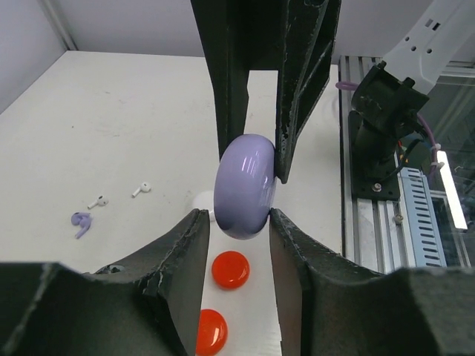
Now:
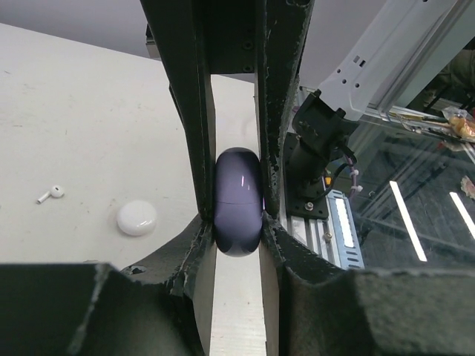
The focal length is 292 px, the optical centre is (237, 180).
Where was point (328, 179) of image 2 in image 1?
[401, 156]
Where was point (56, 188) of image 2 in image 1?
[145, 184]
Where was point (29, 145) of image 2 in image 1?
[124, 151]
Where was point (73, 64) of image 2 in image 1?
[153, 76]
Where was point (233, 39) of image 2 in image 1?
moved
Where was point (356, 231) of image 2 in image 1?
[435, 211]
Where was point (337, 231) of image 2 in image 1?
[410, 212]
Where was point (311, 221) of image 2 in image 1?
[380, 202]
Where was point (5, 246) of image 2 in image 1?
[113, 231]
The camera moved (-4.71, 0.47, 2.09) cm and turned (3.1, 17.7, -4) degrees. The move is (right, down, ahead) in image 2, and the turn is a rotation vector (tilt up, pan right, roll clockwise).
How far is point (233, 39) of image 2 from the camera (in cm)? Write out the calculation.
In image 1: it moved, so can't triangulate
Depth ≈ 13.2 cm
